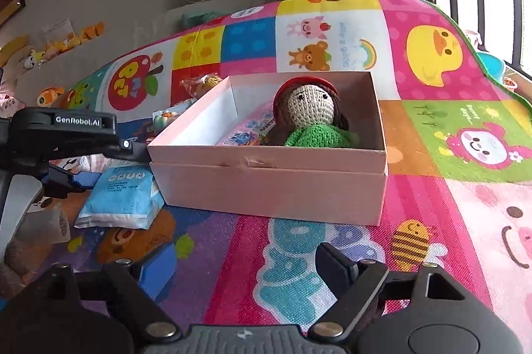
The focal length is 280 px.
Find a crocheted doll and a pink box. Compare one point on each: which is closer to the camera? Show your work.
Crocheted doll: at (307, 111), depth ~ 27.0 cm
Pink box: at (315, 184), depth ~ 19.7 cm
Comparison: 19.7 < 27.0
Closer to the camera: pink box
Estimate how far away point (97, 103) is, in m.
0.545
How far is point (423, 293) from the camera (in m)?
0.063
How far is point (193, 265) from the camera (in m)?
0.209
